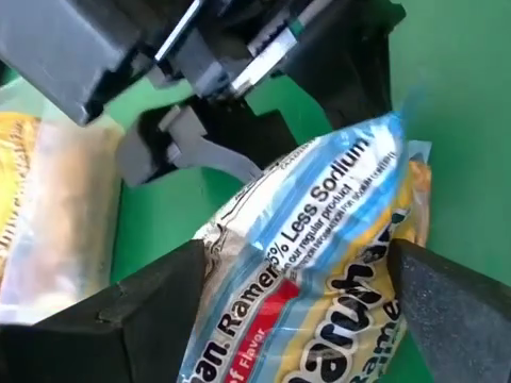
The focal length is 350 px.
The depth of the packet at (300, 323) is ten centimetres.
